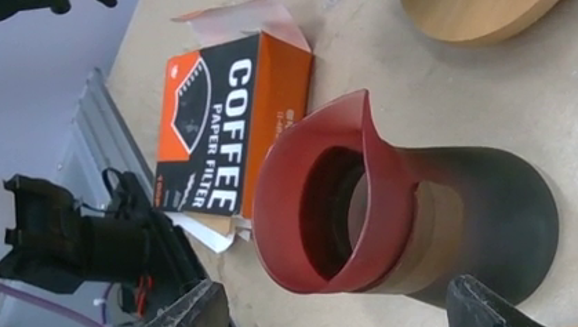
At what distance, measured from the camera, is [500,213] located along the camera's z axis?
0.879ft

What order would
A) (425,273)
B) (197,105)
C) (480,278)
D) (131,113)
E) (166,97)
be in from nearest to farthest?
1. (425,273)
2. (480,278)
3. (197,105)
4. (166,97)
5. (131,113)

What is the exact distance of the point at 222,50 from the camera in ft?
1.523

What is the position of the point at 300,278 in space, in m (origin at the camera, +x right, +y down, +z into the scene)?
(0.005, 0.050, 0.258)

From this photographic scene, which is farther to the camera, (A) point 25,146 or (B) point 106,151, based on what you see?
(A) point 25,146

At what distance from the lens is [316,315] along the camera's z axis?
1.363ft

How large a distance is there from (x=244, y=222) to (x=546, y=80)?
0.229m

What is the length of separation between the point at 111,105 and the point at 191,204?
0.345m

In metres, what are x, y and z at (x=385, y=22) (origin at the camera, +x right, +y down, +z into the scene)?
(0.066, -0.094, 0.410)

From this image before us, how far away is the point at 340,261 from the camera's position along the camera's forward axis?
28.6 centimetres

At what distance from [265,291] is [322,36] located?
0.654 feet

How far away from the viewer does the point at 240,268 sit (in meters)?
0.495

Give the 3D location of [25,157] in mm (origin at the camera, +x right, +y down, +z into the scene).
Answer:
(-350, -5, 831)

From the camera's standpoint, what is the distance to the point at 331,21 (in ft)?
1.492

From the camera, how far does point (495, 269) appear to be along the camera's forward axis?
271 mm

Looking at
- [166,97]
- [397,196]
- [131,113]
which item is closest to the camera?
[397,196]

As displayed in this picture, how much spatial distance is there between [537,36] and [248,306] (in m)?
0.294

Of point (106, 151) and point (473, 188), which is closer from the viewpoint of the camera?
point (473, 188)

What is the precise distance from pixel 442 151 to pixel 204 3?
38.6 cm

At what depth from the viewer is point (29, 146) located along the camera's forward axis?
2.704ft

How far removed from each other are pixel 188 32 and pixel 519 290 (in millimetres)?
445

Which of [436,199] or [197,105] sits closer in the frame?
[436,199]

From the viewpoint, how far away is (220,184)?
43.9 cm
